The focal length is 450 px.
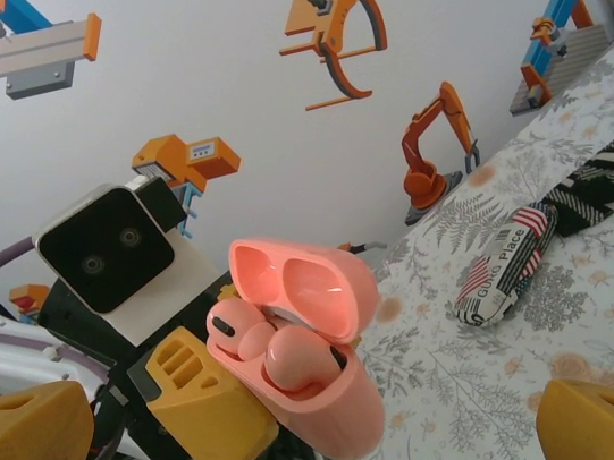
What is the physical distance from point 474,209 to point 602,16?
39.9 centimetres

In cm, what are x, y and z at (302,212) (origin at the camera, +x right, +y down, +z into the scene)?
(-0.7, -2.8, 71.1)

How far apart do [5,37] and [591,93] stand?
0.751m

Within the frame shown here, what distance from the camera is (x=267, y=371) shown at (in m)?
0.107

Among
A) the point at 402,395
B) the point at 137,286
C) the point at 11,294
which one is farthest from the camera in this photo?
the point at 11,294

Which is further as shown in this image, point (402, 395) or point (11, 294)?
point (11, 294)

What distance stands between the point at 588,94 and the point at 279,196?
0.455 metres

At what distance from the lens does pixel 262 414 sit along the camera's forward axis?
0.406ft

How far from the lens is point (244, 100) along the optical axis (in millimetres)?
630

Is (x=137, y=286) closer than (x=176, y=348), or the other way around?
(x=176, y=348)

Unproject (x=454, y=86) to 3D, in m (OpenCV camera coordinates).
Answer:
(0.228, -0.222, 0.691)

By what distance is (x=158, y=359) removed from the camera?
0.527 ft

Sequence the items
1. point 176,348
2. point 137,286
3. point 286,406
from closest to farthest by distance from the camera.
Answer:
point 286,406 → point 176,348 → point 137,286

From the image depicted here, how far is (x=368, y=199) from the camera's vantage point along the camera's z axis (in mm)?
730

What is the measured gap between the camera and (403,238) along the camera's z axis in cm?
67.7

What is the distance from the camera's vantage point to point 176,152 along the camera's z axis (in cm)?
63.5

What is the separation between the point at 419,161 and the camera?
72.4 cm

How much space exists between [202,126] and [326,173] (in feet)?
0.647

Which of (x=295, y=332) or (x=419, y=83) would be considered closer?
(x=295, y=332)

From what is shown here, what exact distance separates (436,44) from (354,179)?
9.10 inches

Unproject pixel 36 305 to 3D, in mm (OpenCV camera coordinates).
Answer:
(-407, 114, 671)

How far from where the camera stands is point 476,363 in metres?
0.448

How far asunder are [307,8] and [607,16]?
0.486 metres
